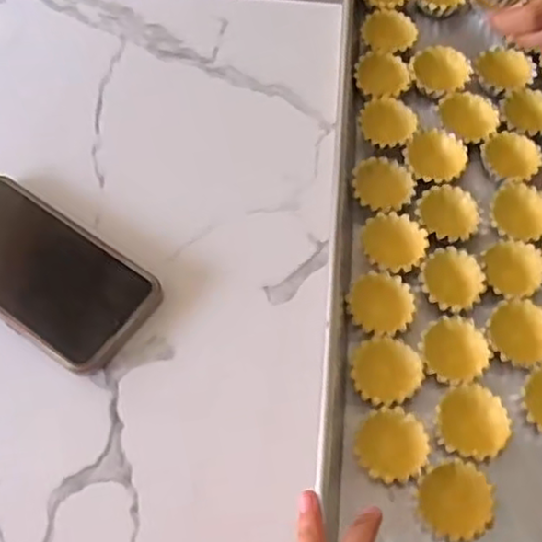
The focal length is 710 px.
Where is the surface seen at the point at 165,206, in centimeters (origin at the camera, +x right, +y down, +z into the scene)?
(-7.6, -4.6, 52.0)

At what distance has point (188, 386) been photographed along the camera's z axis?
45.3cm

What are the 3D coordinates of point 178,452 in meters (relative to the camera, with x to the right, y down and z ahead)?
(-0.057, 0.111, 0.432)

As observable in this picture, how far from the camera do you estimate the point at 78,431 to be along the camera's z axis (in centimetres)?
43.9

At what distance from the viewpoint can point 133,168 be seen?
21.07 inches

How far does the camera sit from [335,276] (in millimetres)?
456

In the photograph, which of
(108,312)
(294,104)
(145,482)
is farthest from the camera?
(294,104)

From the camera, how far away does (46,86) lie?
0.571m

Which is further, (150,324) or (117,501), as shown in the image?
(150,324)

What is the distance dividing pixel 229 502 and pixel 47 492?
0.352 ft

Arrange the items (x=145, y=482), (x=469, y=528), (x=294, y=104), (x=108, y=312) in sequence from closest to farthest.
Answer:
(x=469, y=528), (x=145, y=482), (x=108, y=312), (x=294, y=104)

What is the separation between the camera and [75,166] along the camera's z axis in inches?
20.96

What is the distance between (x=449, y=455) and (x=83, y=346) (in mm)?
238

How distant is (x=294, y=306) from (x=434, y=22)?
0.287m

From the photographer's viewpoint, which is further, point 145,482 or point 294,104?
point 294,104

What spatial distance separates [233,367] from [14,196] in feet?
0.642

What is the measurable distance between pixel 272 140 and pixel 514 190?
182 millimetres

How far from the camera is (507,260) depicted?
1.557 ft

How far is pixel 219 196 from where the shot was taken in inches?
20.61

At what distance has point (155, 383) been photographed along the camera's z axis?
454mm

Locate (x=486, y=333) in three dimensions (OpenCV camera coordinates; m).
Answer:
(0.136, 0.039, 0.439)

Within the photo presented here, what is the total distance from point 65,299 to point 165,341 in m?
0.069

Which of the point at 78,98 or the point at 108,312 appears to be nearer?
the point at 108,312
